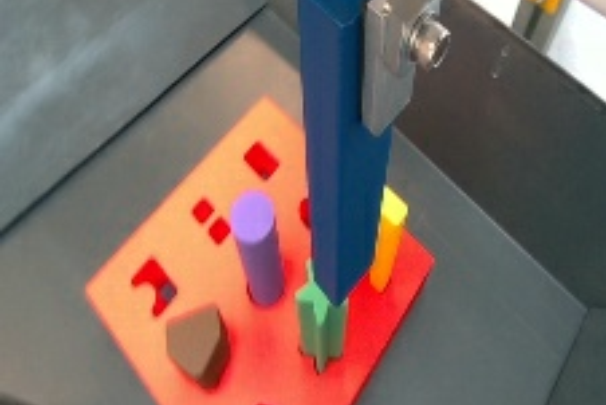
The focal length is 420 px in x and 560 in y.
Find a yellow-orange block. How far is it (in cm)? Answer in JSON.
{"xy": [395, 213], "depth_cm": 30.3}
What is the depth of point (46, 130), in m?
0.463
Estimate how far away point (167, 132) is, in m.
0.509
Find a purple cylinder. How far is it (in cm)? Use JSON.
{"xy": [253, 223], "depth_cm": 29.7}
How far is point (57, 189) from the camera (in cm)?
47.3
